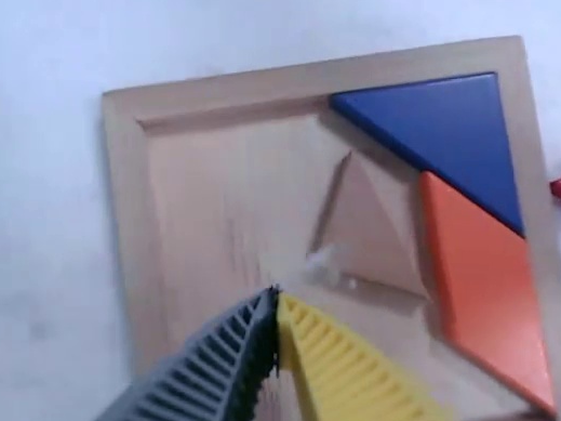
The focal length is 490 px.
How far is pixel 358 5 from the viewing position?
14.9cm

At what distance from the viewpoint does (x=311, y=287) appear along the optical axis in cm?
14.0

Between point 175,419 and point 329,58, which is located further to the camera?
point 329,58

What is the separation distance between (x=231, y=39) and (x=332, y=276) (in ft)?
0.252

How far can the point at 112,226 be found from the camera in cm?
14.6

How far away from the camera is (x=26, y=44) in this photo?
0.151 metres

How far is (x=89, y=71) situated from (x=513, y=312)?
14.0cm

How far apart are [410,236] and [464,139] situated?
1.23 inches

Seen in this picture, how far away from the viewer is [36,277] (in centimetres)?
14.5

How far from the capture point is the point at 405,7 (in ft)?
0.486

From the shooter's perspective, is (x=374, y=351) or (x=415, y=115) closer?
(x=374, y=351)

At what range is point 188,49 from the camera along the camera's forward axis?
149 millimetres

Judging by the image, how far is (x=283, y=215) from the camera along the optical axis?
0.467 feet

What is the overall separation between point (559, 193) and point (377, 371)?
3.37 inches

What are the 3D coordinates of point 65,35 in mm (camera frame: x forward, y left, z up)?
(151, 64, 52)

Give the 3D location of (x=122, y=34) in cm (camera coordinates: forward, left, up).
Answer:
(15.0, 4.7, 5.3)

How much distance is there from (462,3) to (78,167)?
125mm

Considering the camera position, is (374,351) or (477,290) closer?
(374,351)

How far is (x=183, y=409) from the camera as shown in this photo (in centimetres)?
8.5

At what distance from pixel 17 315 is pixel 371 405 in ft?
0.356

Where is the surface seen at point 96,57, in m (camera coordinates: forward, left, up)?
(0.150, 0.054, 0.045)
